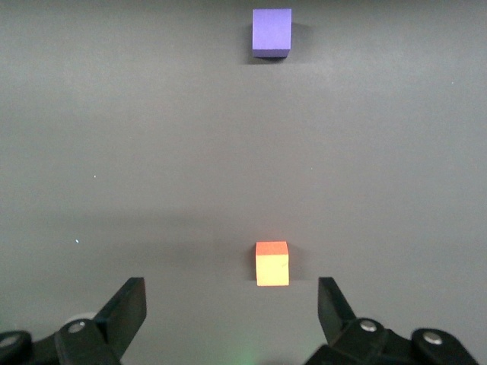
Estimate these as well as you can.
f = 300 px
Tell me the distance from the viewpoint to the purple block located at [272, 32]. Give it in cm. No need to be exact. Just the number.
46
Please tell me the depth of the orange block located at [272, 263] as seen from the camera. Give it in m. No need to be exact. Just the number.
0.54
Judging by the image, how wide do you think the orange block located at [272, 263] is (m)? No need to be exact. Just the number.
0.06
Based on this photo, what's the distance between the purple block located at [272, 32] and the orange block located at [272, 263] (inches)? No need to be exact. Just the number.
16
